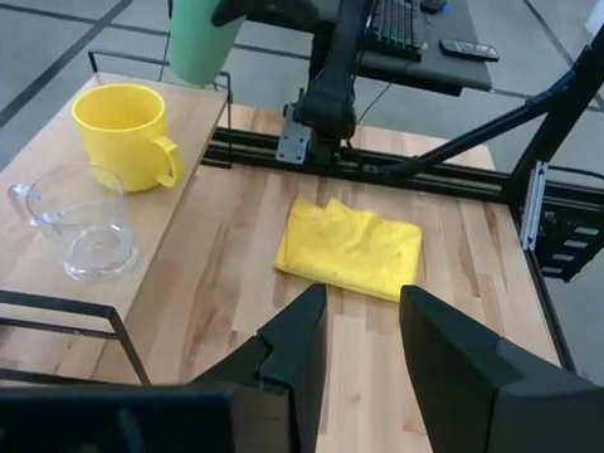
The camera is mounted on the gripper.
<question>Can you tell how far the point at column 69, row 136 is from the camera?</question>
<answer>54.1cm</answer>
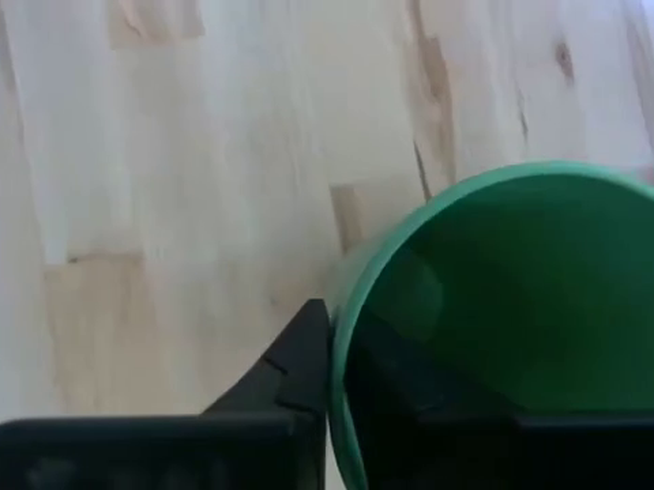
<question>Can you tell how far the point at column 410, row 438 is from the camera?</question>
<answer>6.4cm</answer>
